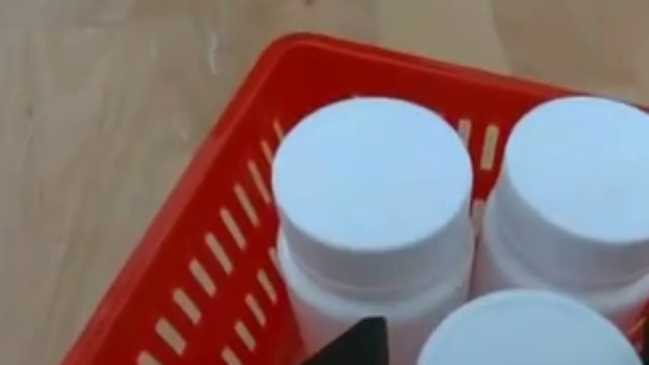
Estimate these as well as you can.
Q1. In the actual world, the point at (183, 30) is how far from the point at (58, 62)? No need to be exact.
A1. 0.04 m

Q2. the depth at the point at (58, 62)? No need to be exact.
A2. 0.25 m

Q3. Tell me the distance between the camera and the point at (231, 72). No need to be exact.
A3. 0.24 m

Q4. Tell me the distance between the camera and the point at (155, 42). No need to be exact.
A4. 0.25 m

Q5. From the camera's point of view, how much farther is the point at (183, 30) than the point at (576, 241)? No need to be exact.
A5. 0.15 m

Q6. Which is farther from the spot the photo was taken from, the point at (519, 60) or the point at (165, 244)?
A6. the point at (519, 60)

